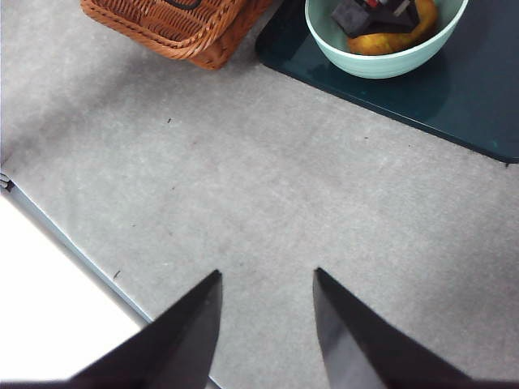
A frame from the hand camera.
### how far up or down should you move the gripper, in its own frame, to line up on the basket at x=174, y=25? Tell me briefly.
Move the gripper 99 millimeters up.

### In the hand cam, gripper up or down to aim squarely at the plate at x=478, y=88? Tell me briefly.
Nudge it up.

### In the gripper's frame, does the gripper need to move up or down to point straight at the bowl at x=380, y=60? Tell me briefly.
You'd move up.

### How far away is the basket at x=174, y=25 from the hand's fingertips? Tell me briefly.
Something like 373 millimeters.

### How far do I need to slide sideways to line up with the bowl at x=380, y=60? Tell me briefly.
Estimate: 81 millimeters to the right.

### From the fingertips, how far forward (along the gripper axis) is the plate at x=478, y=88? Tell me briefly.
Close to 196 millimeters.

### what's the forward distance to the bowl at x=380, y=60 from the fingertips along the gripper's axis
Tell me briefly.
Something like 173 millimeters.

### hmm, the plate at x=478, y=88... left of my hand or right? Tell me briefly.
That's right.

